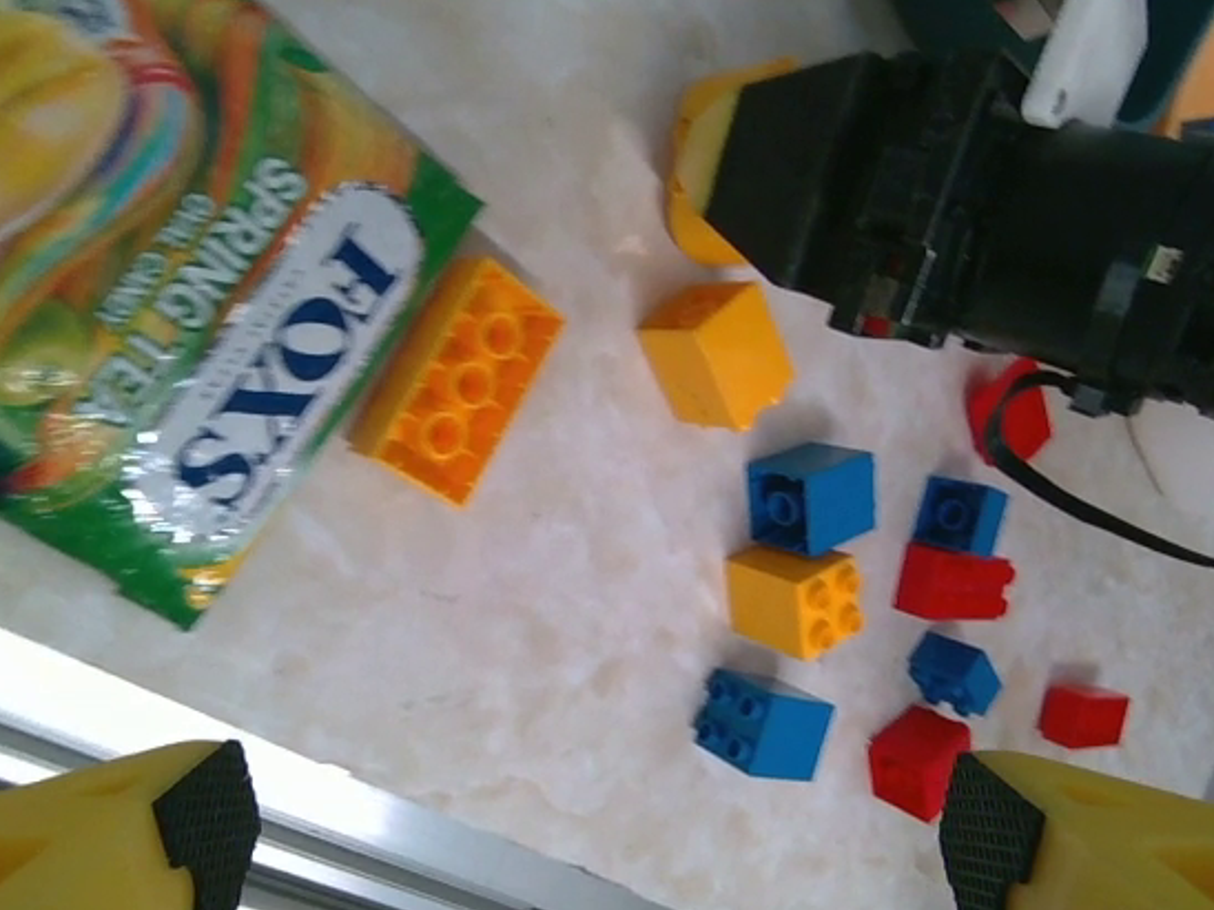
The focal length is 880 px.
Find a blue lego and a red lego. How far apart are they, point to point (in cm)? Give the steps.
Blue lego: at (763, 727), depth ≈ 32.1 cm
Red lego: at (913, 751), depth ≈ 40.1 cm
Difference across the image ≈ 9.3 cm
Depth difference = 40.1 − 32.1 = 8.0 cm
Total distance = √(difference across the image² + depth difference²) = √(9.3² + 8.0²) = 12.3 cm
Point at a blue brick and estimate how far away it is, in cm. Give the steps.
Location: (953, 671)
Edge pixels: (912, 659), (998, 693)
Apparent size = √((998 − 912)² + (693 − 659)²) = 92 px
True size ≈ 4.3 cm
Distance = focal length × true size / apparent size = 880 × 4.3 / 92 = 41.1 cm
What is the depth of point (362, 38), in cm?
23.1
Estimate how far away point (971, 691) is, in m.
0.402
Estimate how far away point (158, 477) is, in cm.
19.8
